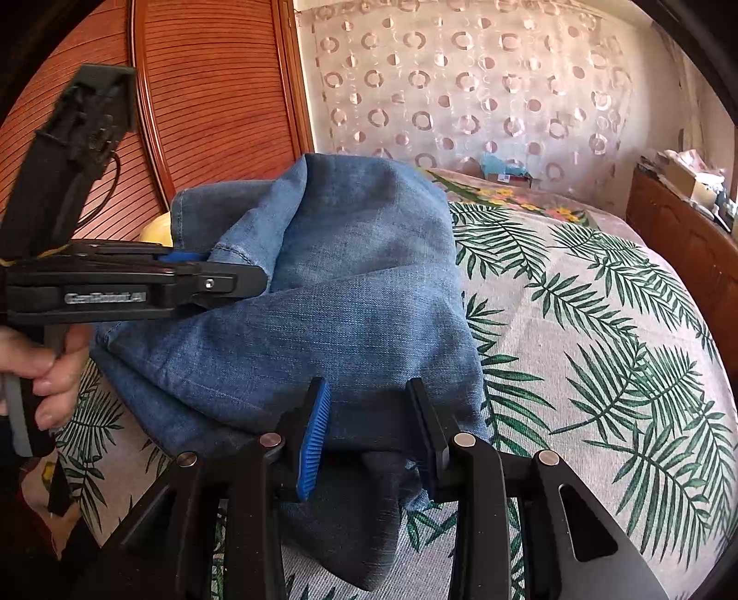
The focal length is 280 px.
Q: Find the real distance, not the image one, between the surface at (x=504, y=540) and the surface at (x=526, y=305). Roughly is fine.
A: 19 centimetres.
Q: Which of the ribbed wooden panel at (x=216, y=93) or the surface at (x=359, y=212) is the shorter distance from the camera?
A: The surface at (x=359, y=212).
